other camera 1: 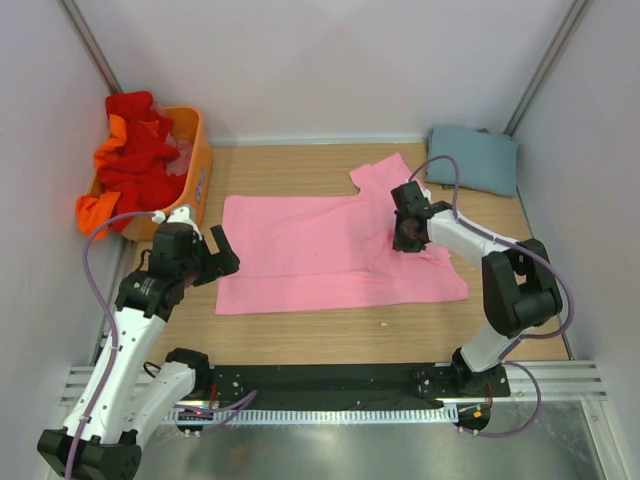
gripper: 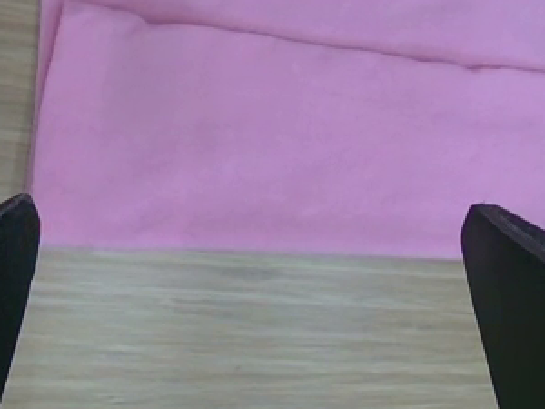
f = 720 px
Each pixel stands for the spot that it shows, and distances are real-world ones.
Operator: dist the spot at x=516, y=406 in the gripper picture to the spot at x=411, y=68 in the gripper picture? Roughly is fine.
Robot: Roughly 236 mm
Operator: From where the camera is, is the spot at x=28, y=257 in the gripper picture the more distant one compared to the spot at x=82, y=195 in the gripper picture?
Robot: No
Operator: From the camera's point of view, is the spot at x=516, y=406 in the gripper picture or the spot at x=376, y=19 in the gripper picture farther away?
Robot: The spot at x=376, y=19 in the gripper picture
